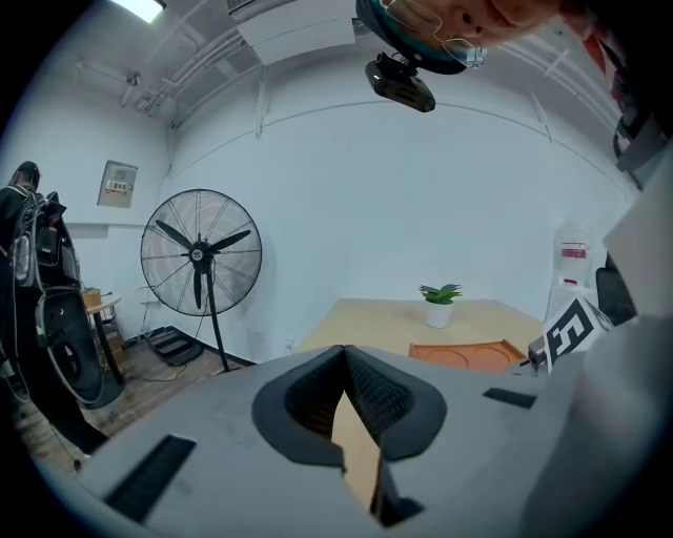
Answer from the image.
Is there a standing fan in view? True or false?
True
